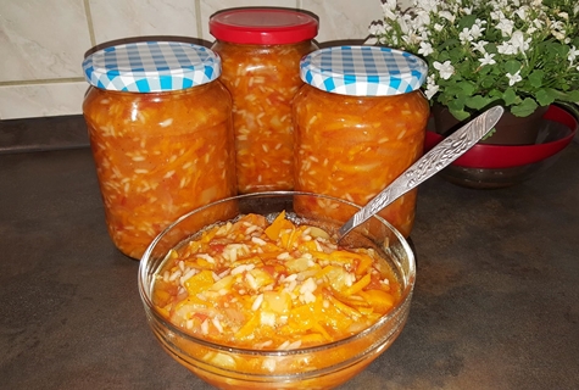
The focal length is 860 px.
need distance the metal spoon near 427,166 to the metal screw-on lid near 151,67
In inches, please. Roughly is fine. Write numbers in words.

Seven inches.

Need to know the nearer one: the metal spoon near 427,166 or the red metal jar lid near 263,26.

The metal spoon.

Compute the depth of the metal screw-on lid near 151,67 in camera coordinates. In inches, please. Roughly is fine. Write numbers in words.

Twenty inches.

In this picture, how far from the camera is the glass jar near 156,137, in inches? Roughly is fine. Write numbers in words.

Twenty-one inches.

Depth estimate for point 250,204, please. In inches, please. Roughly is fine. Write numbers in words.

Twenty-two inches.

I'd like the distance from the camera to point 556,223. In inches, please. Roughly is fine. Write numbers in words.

Twenty-four inches.

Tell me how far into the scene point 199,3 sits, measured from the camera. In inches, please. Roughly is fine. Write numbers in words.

Twenty-seven inches.

